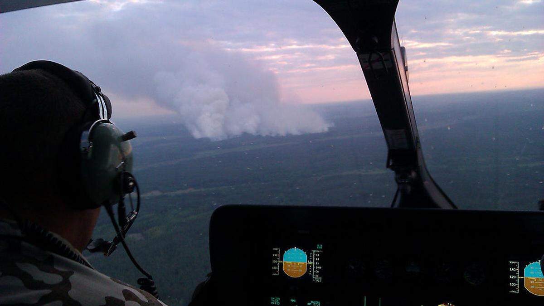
**Question:** what is distance of the headset headband to the camera
Reply in plain English.
**Answer:** The headset headband has a depth from the camera of 70.8cm.

**Question:** Quick one: depth of pixel (12, 218)? Reply in plain English.
**Answer:** In this image, the depth of pixel (12, 218) is roughly 62.8cm.

**Question:** Is pixel (2, 229) less than 100cm out from the lens? Reply YES or NO.
**Answer:** YES.

**Question:** Can you tell how far the aviation headset at (92, 168) is from the camera? Reply in plain English.
**Answer:** The aviation headset at (92, 168) lies at roughly 72.5cm from the camera.

**Question:** Is the gap between the camera and pixel (30, 186) smaller than 33cm? Reply YES or NO.
**Answer:** NO.

**Question:** Find the real distance, not the image one, between the aviation headset at (92, 168) and the headset headband at (75, 85). Reply in plain English.
**Answer:** The distance separating the aviation headset at (92, 168) and the headset headband at (75, 85) is roughly 10.6cm.

**Question:** depth of the headset ear cup at (72, 169)
Reply in plain English.
**Answer:** The depth of the headset ear cup at (72, 169) is 66.7cm.

**Question:** Has pixel (71, 122) got more than 100cm of space between it and the camera? Reply YES or NO.
**Answer:** NO.

